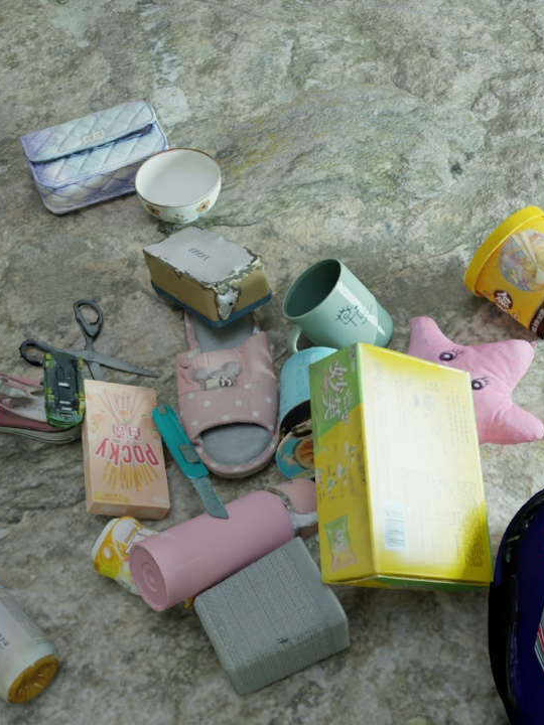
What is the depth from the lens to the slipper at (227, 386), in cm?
103.7
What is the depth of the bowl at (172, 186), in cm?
122.0
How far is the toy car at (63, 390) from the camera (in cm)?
99.2
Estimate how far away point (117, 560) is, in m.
0.865
